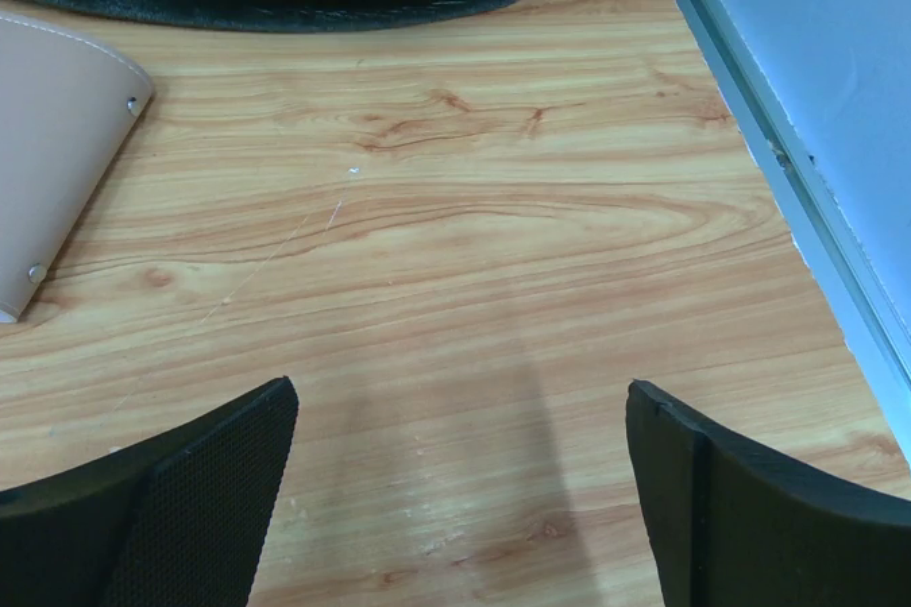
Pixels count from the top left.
I need to move sideways to line up with the card holder near (33,97), and the move is 14.8 cm to the left.
In the gripper's forward direction, the gap from the tips to the card holder near (33,97) measures 10.3 cm.
